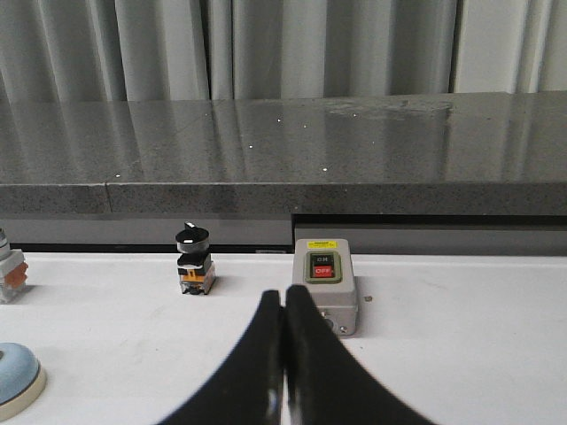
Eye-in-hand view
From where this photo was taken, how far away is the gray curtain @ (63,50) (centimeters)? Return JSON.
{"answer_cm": 111.0}
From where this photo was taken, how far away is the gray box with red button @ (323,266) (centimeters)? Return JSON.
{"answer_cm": 41.0}
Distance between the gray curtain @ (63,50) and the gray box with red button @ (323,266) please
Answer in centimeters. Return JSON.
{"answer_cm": 101.6}
